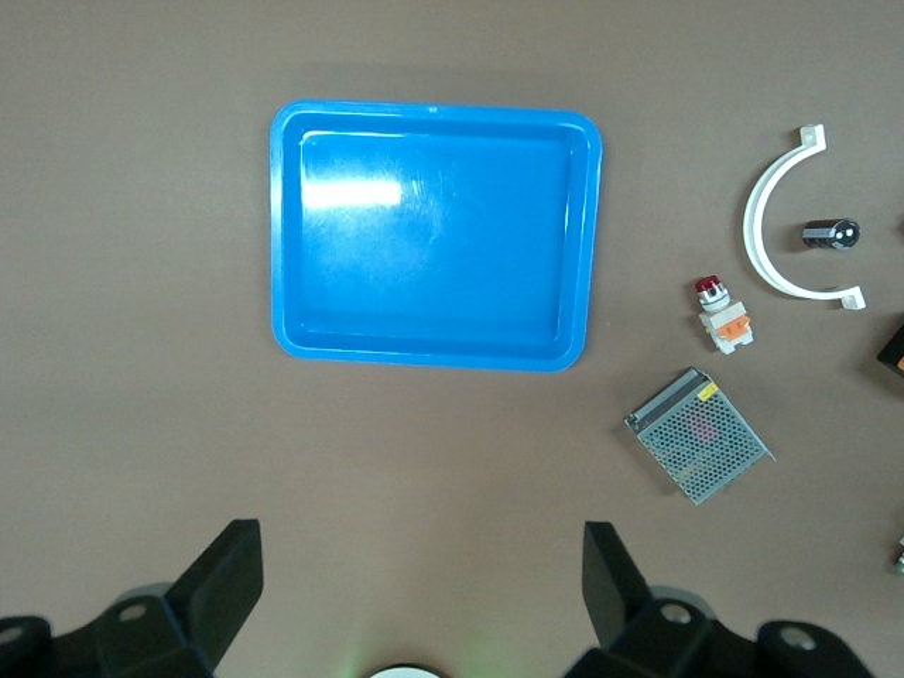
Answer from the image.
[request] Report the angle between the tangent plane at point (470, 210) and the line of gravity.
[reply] 90°.
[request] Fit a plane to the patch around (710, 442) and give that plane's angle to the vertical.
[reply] 88°.
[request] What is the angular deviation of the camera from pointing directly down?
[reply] 11°.
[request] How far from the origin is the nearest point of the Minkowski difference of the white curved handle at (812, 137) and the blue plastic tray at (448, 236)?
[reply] 16 centimetres.
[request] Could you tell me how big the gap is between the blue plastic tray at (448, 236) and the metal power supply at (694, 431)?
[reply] 9 centimetres.
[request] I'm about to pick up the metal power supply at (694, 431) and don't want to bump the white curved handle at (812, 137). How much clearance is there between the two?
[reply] 11 centimetres.
